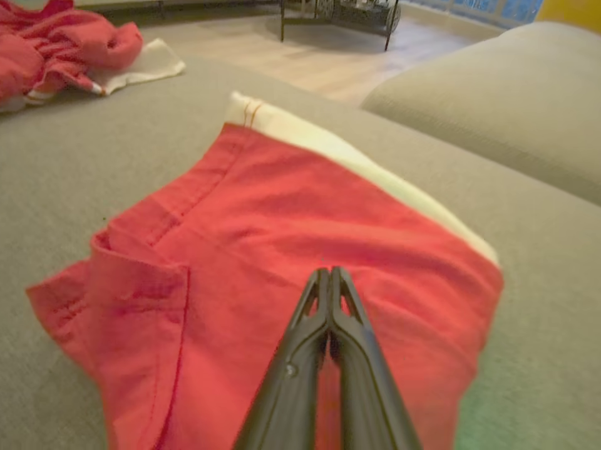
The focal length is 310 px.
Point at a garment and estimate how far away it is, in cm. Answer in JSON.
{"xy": [299, 207], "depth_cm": 13.7}
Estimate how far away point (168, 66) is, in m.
0.366
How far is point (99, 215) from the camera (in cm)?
18.8
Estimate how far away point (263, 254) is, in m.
0.124
